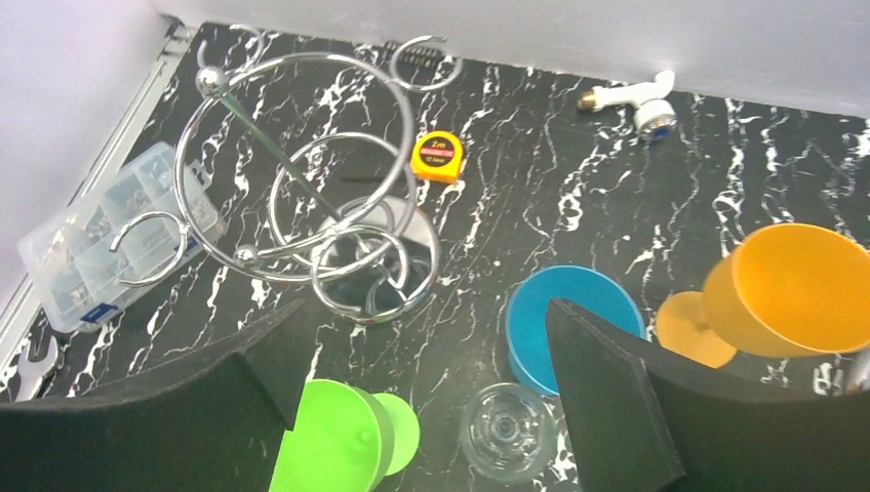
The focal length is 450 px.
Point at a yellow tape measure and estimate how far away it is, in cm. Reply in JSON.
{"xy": [436, 158], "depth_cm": 49.8}
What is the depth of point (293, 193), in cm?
52.9
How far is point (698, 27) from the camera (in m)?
0.443
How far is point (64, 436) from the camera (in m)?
0.052
